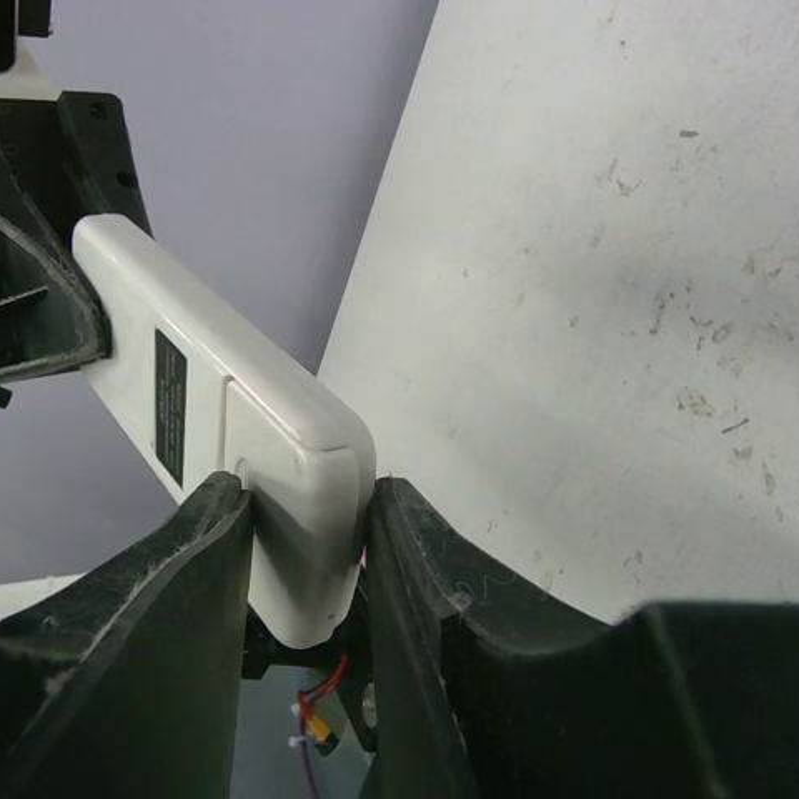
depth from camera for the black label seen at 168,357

168 mm

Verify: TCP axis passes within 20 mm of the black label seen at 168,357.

no

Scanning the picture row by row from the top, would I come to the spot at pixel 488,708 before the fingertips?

no

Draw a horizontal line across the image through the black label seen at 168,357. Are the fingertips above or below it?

below

